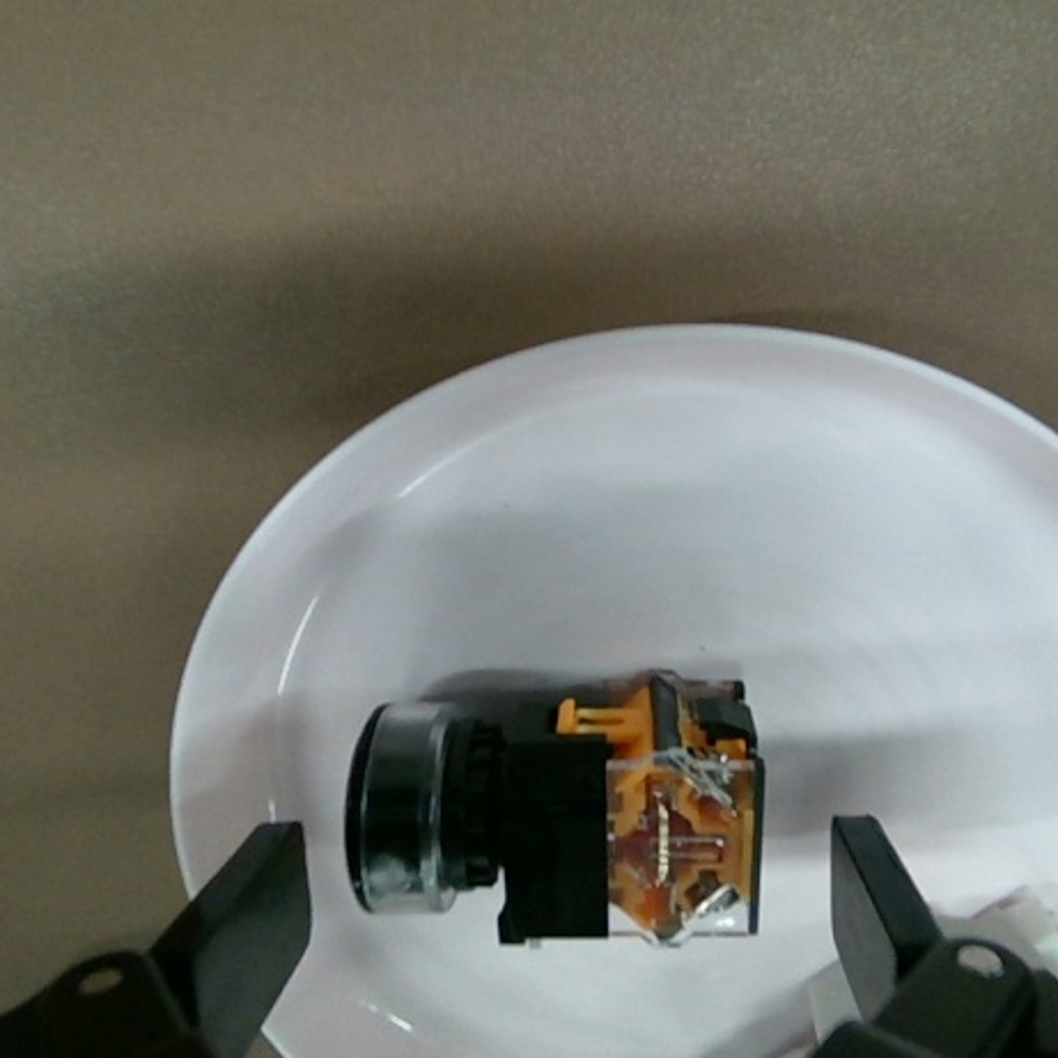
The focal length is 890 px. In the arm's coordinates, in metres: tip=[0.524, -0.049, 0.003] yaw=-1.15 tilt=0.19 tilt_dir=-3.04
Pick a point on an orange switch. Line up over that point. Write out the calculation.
Orange switch: pixel (563, 811)
Where the gripper would land: (568, 834)
Error right in the picture ≈ 0.002 m
Error up in the picture ≈ 0.019 m
Picture right, in the arm's axes = (cos(yaw), sin(yaw)) = (cos(-1.15), sin(-1.15)) = (0.408, -0.913)
Picture up, in the arm's axes = (-sin(yaw), cos(yaw)) = (0.913, 0.408)
Move = error right * picture right + error up * picture up = 0.002 * (0.408, -0.913) + 0.019 * (0.913, 0.408) = (0.018, 0.006) m
Target = tip + move = (0.524, -0.049) + (0.018, 0.006) = (0.542, -0.043) m
Distance to move = sqrt(0.018^2 + 0.006^2) = 0.019 m
Lined up already (within 0.02 m)? 0.019 < 0.02, so yes
